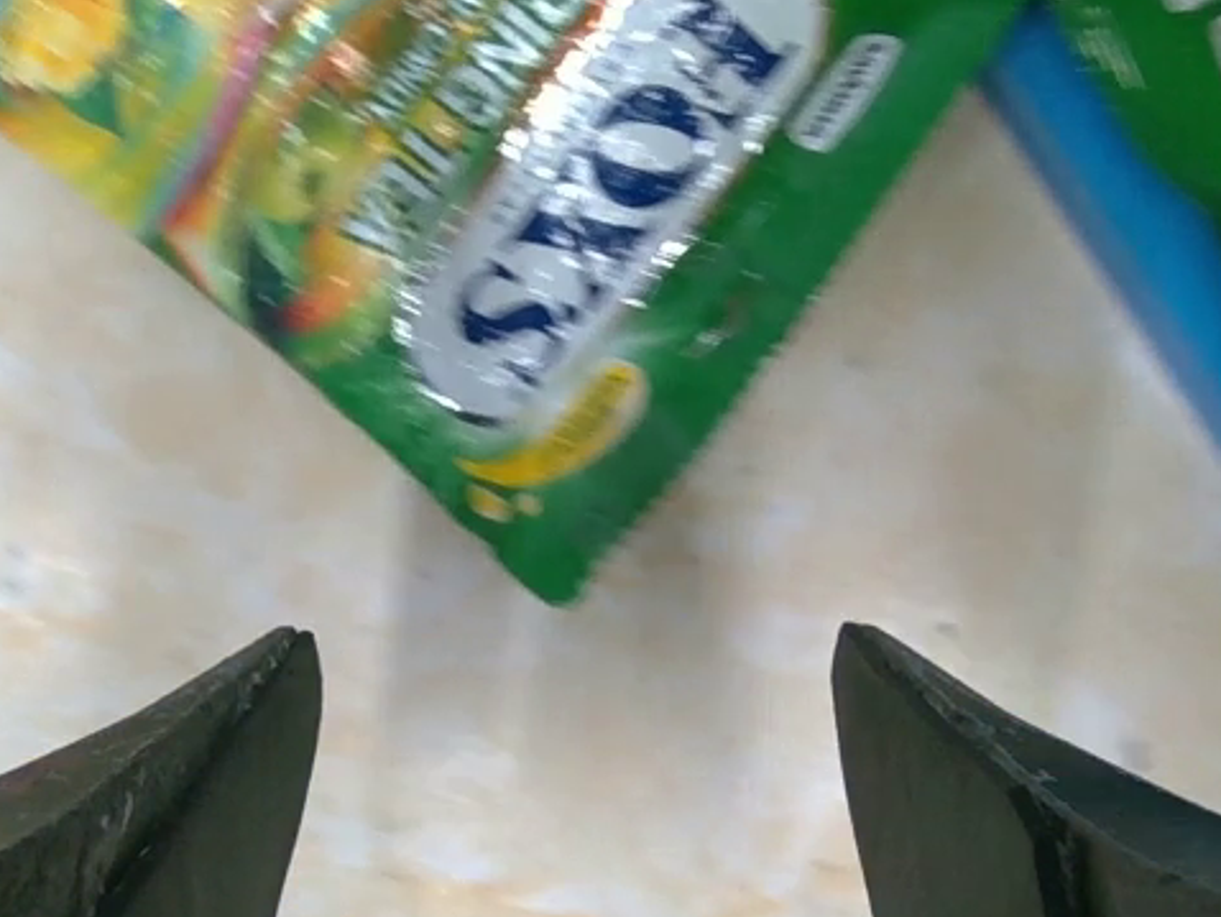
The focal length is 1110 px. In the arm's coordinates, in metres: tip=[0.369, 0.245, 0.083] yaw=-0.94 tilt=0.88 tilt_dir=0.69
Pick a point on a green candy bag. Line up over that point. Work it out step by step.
Green candy bag: pixel (547, 164)
Spot straight below the gripper: (605, 607)
Offset right in the image ≈ -0.009 m
Offset up in the image ≈ 0.079 m
Image right, in the arm's axes = (cos(yaw), sin(yaw)) = (cos(-0.94), sin(-0.94)) = (0.590, -0.808)
Image up, in the arm's axes = (-sin(yaw), cos(yaw)) = (0.808, 0.590)
Move = offset right × image right + offset up × image up = -0.009 × (0.590, -0.808) + 0.079 × (0.808, 0.590) = (0.059, 0.054) m
Goal = tip + move = (0.369, 0.245) + (0.059, 0.054) = (0.428, 0.299) m
Distance to move = √(0.059² + 0.054²) = 0.080 m
Lined up already (within 0.02 m)? 0.080 ≥ 0.02, so no
